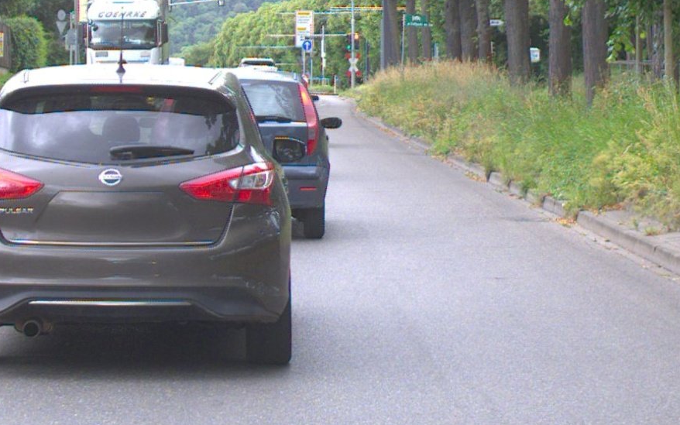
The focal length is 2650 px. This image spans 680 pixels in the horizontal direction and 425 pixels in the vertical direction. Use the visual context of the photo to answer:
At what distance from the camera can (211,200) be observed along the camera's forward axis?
12526mm

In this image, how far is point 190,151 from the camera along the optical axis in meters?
12.6

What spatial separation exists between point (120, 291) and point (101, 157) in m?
0.68

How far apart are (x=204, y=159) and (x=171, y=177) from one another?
179 mm

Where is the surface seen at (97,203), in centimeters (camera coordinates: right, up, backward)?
(-115, 4, -1253)

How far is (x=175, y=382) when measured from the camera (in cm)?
1296

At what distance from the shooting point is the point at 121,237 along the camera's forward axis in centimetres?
1253

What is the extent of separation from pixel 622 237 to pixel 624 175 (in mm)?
1755

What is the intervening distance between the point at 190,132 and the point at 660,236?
1076 cm

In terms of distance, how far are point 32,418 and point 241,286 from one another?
4.67 feet

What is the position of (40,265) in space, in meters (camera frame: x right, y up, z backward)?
(-1.41, -0.25, -12.49)

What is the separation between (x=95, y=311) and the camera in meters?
12.5

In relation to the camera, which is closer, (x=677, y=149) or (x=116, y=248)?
(x=116, y=248)

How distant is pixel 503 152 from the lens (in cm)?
3972

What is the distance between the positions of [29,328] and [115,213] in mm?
689

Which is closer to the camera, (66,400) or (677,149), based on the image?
(66,400)

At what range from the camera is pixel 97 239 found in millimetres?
12544

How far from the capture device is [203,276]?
1245cm

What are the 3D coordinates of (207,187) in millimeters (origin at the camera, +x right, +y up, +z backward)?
(-628, 119, -12627)

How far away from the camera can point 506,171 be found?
3661 centimetres
